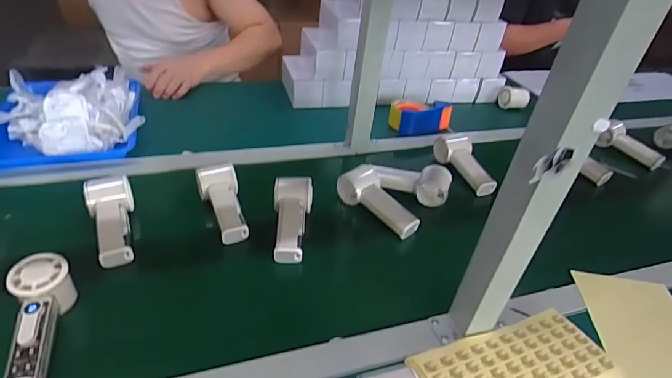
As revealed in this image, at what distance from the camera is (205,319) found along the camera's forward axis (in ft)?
1.761

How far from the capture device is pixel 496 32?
3.217ft

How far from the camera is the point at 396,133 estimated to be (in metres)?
0.938

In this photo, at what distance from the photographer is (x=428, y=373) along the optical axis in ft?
1.432

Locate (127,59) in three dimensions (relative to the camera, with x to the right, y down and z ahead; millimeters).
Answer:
(-602, -374, 1158)

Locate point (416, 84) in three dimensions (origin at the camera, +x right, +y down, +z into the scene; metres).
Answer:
(0.206, -0.267, 1.018)

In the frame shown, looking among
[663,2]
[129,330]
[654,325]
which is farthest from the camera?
[654,325]

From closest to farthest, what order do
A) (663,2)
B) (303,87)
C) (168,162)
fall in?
(663,2), (168,162), (303,87)

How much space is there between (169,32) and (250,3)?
241mm

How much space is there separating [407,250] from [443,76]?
0.555 meters

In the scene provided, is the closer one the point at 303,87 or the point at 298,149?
the point at 298,149

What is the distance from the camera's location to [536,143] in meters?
0.344

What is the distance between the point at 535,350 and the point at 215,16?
3.467 feet

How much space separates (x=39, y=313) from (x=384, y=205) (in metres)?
0.474

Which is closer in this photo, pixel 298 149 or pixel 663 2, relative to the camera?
pixel 663 2

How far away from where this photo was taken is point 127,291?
21.11 inches

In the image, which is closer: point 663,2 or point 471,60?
point 663,2

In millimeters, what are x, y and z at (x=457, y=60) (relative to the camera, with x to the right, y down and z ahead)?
(306, -324, 1007)

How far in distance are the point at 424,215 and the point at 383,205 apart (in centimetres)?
11.7

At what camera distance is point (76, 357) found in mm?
473

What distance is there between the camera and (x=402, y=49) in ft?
3.125

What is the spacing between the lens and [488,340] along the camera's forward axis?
482 mm

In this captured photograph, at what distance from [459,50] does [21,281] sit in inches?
37.87
